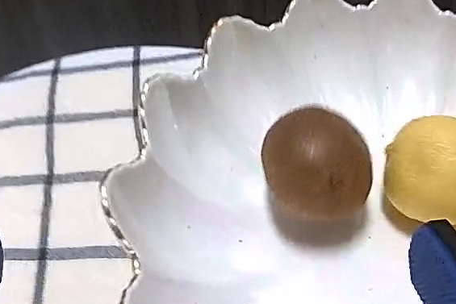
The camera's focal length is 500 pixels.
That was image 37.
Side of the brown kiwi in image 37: right.
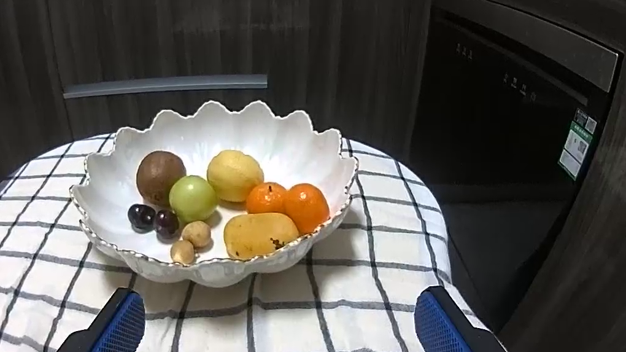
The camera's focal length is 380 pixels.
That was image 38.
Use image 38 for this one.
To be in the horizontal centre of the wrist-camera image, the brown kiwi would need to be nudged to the right.
